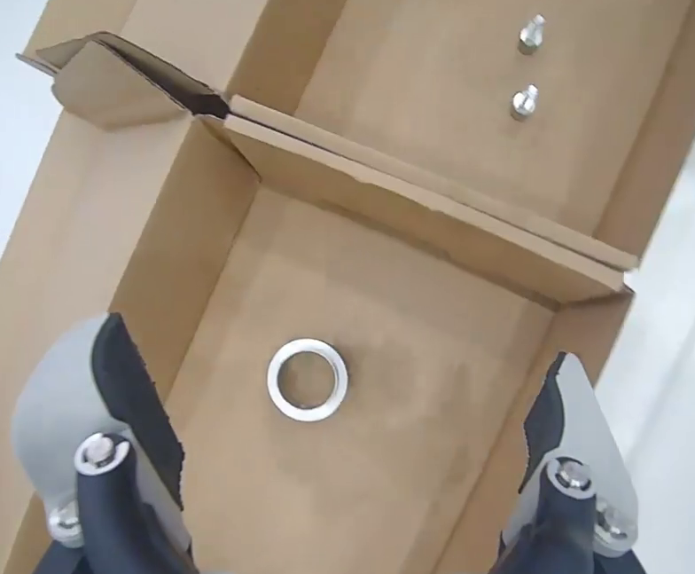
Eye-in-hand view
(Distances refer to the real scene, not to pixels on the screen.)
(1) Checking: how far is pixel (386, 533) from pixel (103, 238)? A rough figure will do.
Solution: ~25 centimeters
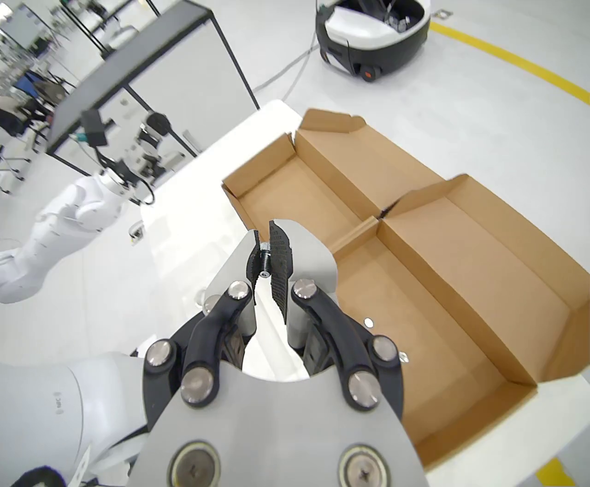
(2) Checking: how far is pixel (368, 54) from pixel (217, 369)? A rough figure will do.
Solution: ~180 centimeters
